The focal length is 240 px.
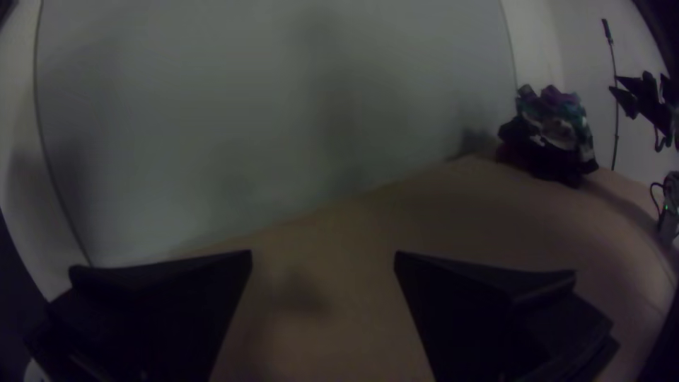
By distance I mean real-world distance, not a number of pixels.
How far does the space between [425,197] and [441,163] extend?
38.4 cm

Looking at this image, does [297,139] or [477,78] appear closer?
[297,139]

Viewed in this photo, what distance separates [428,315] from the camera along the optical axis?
75 mm

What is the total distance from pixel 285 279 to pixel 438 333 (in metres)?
0.325

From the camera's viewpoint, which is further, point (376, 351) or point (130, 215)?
point (130, 215)

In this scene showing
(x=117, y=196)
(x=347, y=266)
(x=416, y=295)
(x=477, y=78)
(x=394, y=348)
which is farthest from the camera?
(x=477, y=78)

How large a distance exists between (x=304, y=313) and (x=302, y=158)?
1.398 ft

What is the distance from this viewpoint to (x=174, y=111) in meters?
0.477

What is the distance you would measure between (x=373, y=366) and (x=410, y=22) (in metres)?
0.849

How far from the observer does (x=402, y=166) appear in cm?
75.0

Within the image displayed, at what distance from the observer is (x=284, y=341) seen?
10.04 inches

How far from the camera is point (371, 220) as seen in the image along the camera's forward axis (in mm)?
470

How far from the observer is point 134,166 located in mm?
481

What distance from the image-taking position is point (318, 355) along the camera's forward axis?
0.228 meters

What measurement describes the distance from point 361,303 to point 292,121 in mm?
462

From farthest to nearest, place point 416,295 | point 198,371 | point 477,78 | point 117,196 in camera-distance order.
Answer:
1. point 477,78
2. point 117,196
3. point 416,295
4. point 198,371

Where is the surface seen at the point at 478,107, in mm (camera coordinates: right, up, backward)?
(628, 357, -791)

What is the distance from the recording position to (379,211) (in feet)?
1.629

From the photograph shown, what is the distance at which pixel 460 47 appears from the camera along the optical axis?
0.675 meters

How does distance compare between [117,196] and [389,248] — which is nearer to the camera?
[389,248]

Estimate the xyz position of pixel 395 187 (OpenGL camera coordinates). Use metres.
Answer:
(0.180, 0.020, -0.583)

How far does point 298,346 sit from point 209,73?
56.7 centimetres

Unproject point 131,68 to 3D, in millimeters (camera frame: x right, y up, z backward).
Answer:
(-463, 309, -392)
